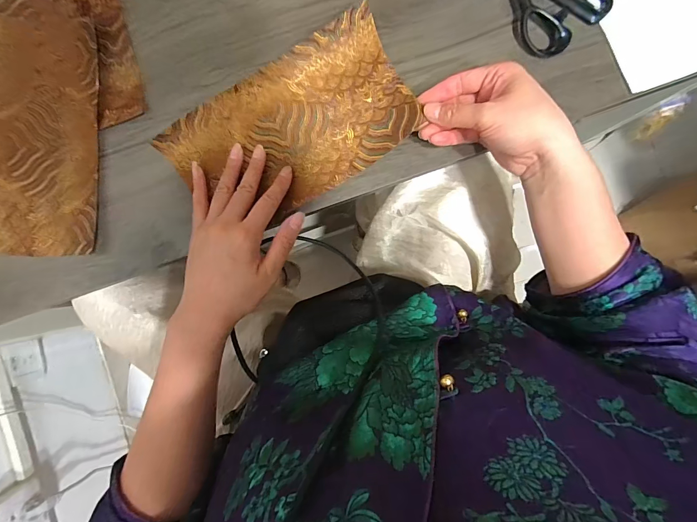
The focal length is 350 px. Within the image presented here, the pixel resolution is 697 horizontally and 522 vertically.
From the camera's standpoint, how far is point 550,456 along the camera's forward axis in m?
0.182

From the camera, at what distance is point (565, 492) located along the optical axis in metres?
0.165

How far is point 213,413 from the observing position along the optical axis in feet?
1.105

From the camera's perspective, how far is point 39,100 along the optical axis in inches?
13.78

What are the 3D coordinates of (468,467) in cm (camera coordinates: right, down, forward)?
(6.4, 11.1, 18.7)

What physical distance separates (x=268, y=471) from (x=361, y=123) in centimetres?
31.2

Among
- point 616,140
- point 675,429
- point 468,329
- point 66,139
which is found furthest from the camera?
point 616,140

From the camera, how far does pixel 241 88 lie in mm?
340

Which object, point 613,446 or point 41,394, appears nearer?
point 613,446

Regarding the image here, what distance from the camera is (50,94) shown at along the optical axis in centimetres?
35.0

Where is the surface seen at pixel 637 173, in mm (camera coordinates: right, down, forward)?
(908, -276, 1104)

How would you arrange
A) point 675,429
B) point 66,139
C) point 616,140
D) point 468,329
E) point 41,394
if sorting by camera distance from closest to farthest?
point 675,429
point 468,329
point 66,139
point 41,394
point 616,140

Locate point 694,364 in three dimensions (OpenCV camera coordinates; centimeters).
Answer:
(27.5, 8.2, 27.8)

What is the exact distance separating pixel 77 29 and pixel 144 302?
11.50 inches

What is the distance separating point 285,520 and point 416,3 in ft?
1.516

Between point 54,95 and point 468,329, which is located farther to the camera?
point 54,95

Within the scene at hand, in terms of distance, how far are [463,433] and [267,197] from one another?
0.812 feet

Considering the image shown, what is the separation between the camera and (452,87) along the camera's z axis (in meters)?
0.327

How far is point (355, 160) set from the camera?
1.165ft

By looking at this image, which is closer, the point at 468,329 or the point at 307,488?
the point at 307,488

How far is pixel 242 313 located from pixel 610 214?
0.333m

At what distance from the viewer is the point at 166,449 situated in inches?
11.77

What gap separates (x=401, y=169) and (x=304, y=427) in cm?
25.4
